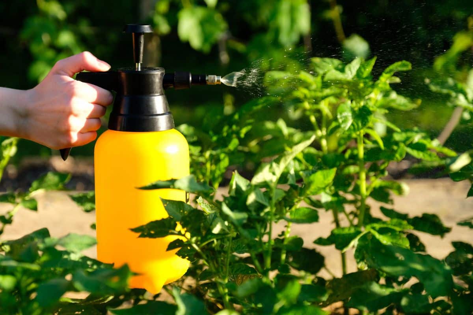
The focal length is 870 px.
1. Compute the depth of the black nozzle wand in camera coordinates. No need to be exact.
1.05 metres.
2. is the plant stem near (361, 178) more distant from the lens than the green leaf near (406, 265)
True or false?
True.
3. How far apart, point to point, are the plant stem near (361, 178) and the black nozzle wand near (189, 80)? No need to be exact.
0.25 metres.
